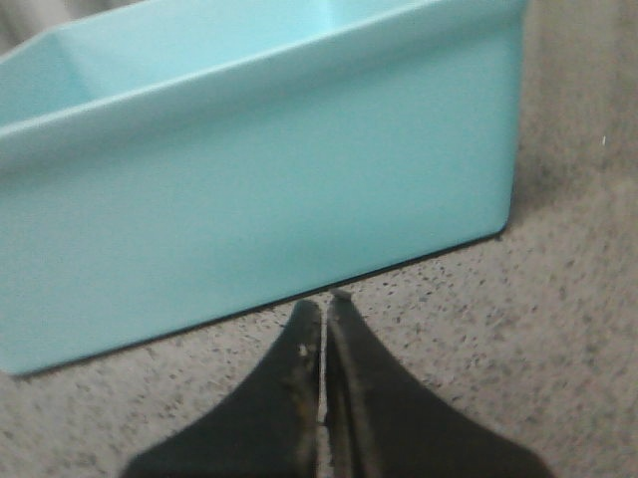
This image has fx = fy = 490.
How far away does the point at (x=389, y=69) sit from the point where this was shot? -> Around 0.155 metres
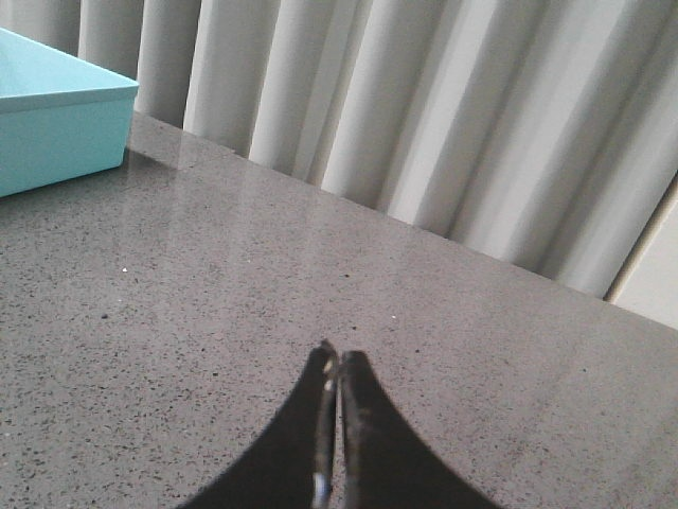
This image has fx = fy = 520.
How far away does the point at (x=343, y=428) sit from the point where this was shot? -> Around 0.088 metres
